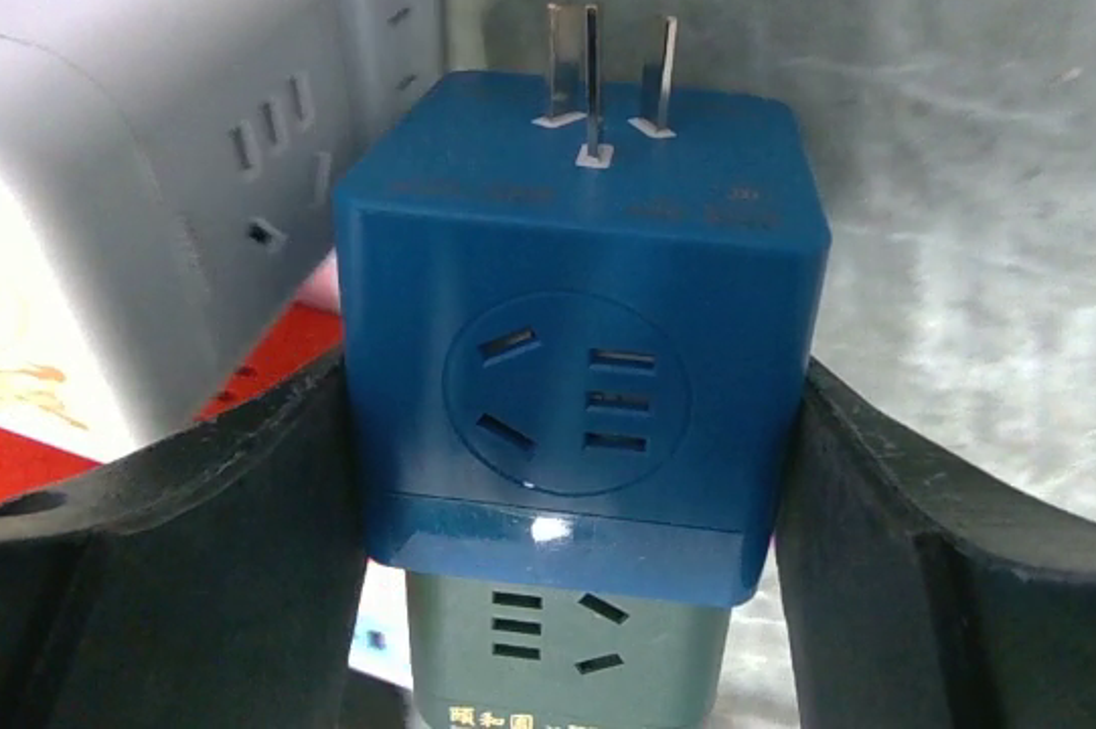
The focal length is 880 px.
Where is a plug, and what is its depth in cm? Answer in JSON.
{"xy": [582, 268], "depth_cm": 10.7}
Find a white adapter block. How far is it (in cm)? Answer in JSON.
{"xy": [57, 120], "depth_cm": 8.7}
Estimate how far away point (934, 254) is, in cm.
16.2
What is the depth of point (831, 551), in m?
0.101
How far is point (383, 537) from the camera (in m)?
0.124
